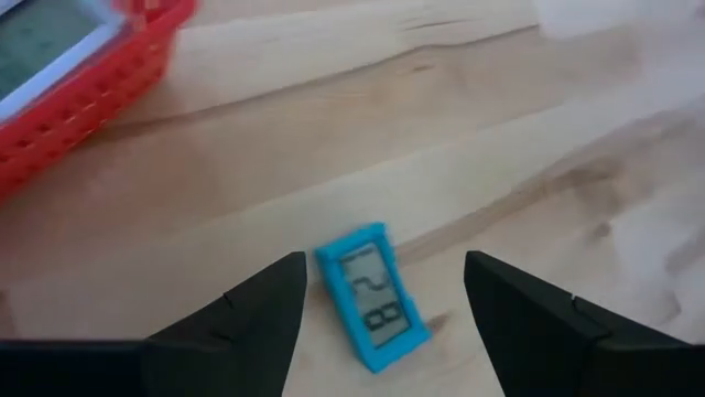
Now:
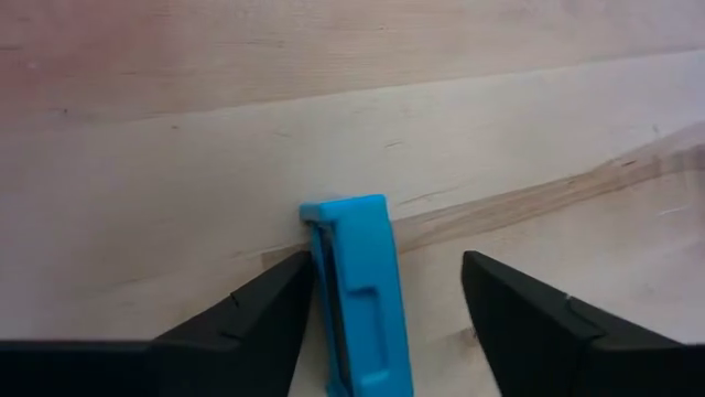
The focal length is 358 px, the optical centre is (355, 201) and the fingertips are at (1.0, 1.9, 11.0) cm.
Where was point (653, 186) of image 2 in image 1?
[544, 204]
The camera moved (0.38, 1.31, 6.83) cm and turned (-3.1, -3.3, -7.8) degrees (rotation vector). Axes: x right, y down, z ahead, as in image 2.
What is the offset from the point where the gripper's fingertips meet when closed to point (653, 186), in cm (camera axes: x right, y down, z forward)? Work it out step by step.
Match in image 1: (544, 204)
Lens distortion: small
Corrected for the turn = (544, 204) rotated by (3.1, 3.3, 7.8) degrees = (570, 212)
Parallax in x = 570 − 653 = -83 px
Pixels from centre = 570 − 355 = 215 px
Depth = (focal length × move right − pixels from centre × move ahead) / parallax = (358 × 0.38 − 215 × 6.83) / (-83) = (136.04 − 1468.45) / (-83) = -1332.41 / (-83) = 16.1 cm
Right of the camera ≈ 13.6 cm
Down from the camera ≈ -0.7 cm
Offset = (right, down, depth) − fingertips = (13.6, -0.7, 16.1) − (1.0, 1.9, 11.0) = (12.6, -2.6, 5.1) cm
Between the fingers? no
